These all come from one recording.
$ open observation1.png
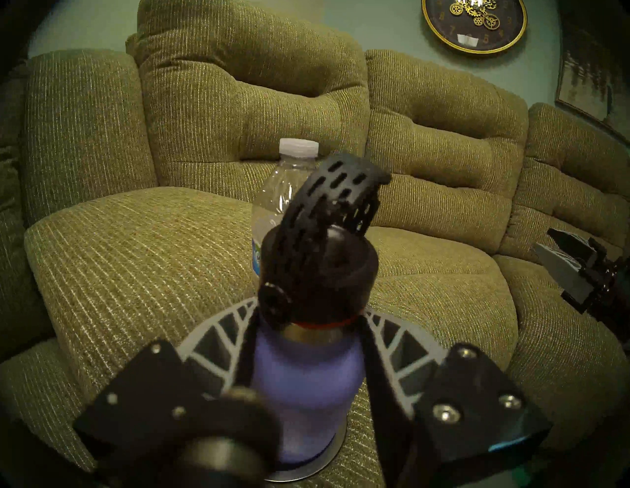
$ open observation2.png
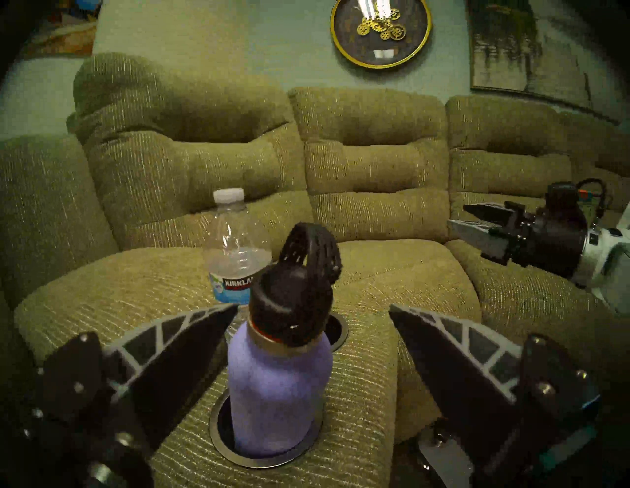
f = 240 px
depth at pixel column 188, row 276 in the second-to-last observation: 201 mm.
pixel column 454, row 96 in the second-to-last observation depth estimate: 792 mm.
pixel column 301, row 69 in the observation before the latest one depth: 636 mm.
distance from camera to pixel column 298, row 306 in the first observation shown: 93 mm.
